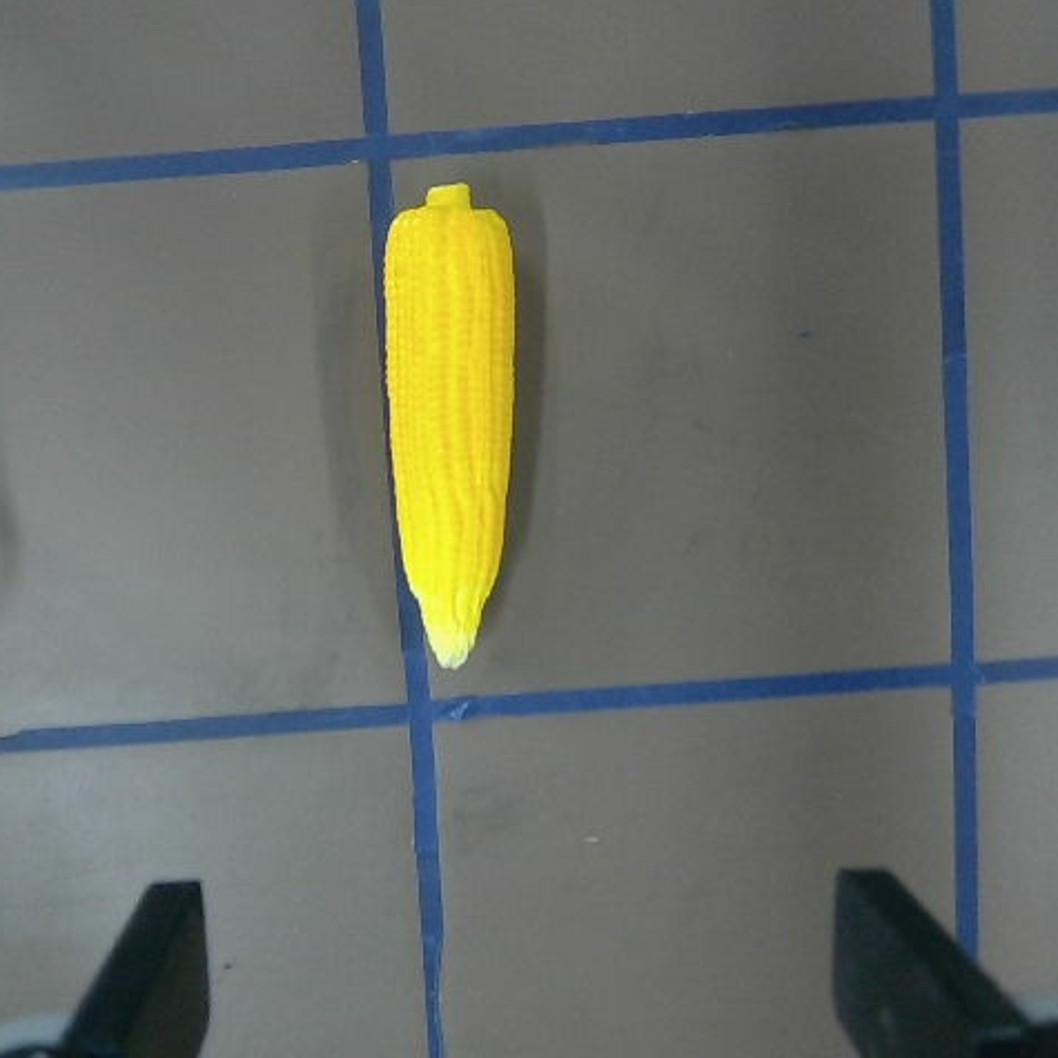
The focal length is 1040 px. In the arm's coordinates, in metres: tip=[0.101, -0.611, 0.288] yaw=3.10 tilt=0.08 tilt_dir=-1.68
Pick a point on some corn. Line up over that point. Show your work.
Corn: pixel (448, 288)
Going straight down, the gripper lands at: (469, 651)
Gap right in the picture: about -0.006 m
Gap up in the picture: about 0.140 m
Picture right, in the arm's axes = (cos(yaw), sin(yaw)) = (cos(3.10), sin(3.10)) = (-0.999, 0.042)
Picture up, in the arm's axes = (-sin(yaw), cos(yaw)) = (-0.042, -0.999)
Move = gap right * picture right + gap up * picture up = -0.006 * (-0.999, 0.042) + 0.140 * (-0.042, -0.999) = (0.000, -0.140) m
Target = tip + move = (0.101, -0.611) + (0.000, -0.140) = (0.101, -0.751) m
Length of the move = sqrt(0.000^2 + (-0.140)^2) = 0.140 m
Already lined up (within 0.02 m)? 0.140 >= 0.02, so no
